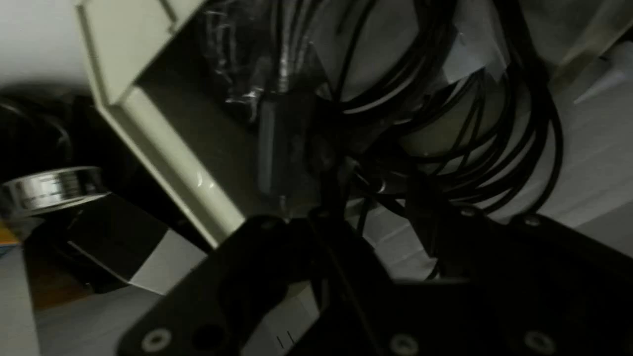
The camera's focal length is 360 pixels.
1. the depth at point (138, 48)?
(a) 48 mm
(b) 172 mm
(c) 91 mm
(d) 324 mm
(b) 172 mm
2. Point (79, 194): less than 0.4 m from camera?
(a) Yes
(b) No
(a) Yes
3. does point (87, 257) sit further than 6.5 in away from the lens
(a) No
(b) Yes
(b) Yes
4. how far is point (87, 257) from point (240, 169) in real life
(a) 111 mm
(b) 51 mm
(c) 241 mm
(c) 241 mm
